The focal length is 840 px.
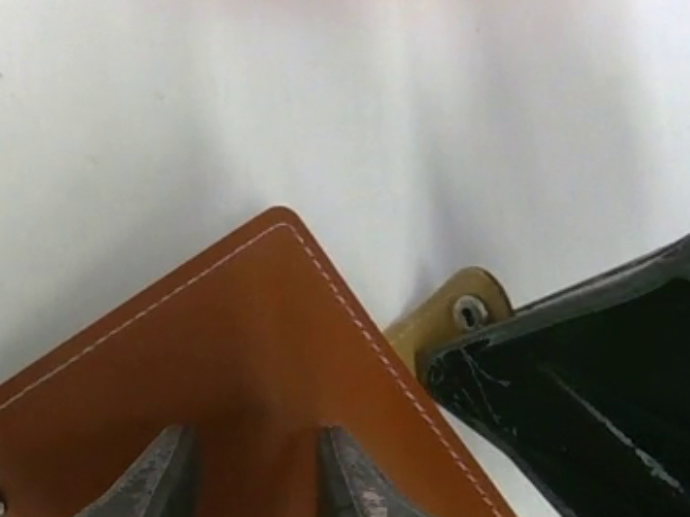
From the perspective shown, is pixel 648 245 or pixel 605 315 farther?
pixel 648 245

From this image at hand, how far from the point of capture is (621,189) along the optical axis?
264 mm

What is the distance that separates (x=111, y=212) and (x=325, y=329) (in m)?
0.053

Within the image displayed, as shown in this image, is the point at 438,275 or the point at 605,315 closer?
the point at 605,315

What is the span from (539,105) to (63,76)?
13.8 centimetres

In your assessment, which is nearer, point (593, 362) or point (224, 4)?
point (593, 362)

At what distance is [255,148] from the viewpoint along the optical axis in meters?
0.198

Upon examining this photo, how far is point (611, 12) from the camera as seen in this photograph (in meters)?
0.282

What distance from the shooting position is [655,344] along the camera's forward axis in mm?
149

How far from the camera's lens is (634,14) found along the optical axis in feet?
0.946

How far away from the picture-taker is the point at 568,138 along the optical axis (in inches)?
10.09

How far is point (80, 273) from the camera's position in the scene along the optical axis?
0.168m

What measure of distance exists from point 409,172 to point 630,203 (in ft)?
0.270

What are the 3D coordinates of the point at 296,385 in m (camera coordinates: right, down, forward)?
(-0.010, 0.024, 0.158)

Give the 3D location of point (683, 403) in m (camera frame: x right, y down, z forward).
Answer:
(0.057, 0.025, 0.148)

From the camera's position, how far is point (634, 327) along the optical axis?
0.151 m

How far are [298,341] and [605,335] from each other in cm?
5.6

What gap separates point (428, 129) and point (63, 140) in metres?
0.098

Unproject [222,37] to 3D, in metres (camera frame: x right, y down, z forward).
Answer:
(-0.029, -0.051, 0.201)

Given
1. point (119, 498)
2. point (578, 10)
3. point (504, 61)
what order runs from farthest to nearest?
point (578, 10) → point (504, 61) → point (119, 498)

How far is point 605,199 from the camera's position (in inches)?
10.20

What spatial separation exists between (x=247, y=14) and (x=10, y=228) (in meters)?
0.080

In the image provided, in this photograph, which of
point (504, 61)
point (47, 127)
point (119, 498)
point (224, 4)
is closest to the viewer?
point (119, 498)
